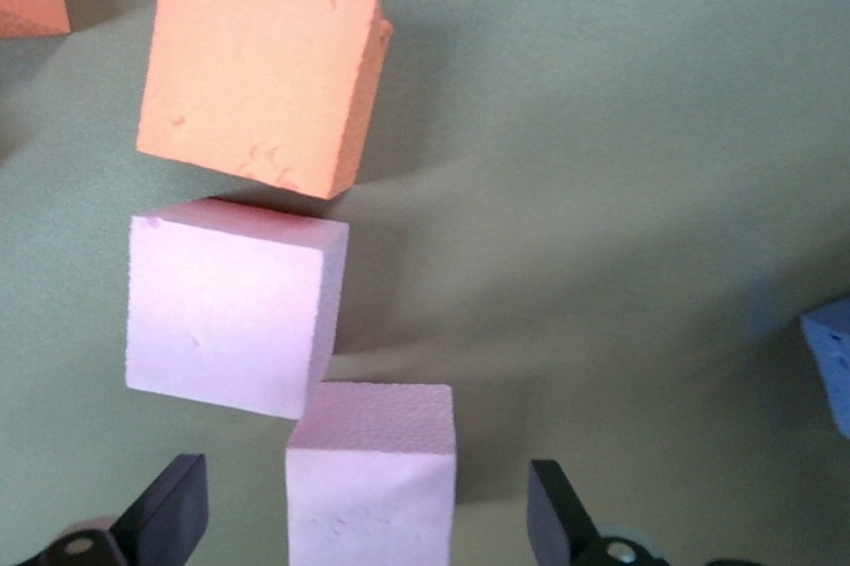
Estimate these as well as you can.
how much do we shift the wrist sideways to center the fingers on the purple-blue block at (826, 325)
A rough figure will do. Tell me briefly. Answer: My estimate is 0.18 metres to the right.
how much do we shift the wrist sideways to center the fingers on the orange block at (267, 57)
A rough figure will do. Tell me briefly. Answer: My estimate is 0.03 metres to the left.
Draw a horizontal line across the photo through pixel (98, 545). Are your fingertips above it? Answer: Yes.
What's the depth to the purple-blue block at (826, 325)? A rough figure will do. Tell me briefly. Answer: Approximately 0.21 metres.
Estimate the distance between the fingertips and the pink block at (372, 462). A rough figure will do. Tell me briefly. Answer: That's about 0.02 metres.
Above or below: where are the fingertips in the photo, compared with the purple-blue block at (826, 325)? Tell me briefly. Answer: In the photo, the fingertips are below the purple-blue block at (826, 325).
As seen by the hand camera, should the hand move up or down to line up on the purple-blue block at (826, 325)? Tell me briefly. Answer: Move the hand up.
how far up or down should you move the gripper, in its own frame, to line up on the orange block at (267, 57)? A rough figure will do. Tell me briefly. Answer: Jog 0.13 metres up.
